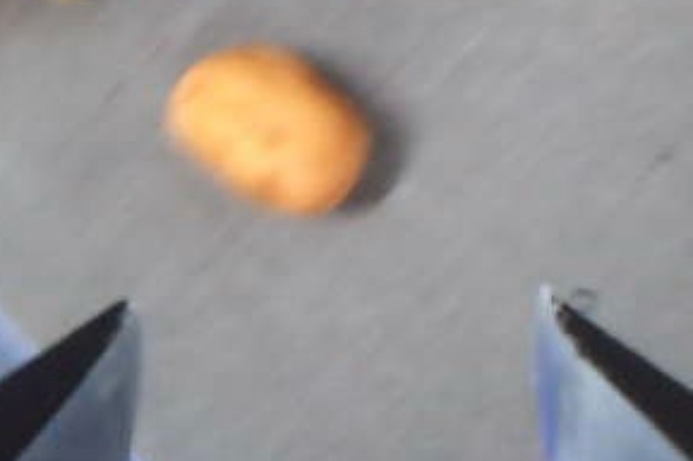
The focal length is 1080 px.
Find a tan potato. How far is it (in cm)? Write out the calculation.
Location: (257, 116)
Opposite edges: (197, 65), (348, 195)
Span in pixels = √((348 − 197)² + (195 − 65)²) = 199 px
Actual span ≈ 8.7 cm
Distance from the camera = focal length × actual span ÷ span in pixels = 1080 × 8.7 ÷ 199 = 47.2 cm
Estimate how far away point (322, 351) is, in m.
0.473
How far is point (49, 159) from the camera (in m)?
0.520
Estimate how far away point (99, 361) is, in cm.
10.8
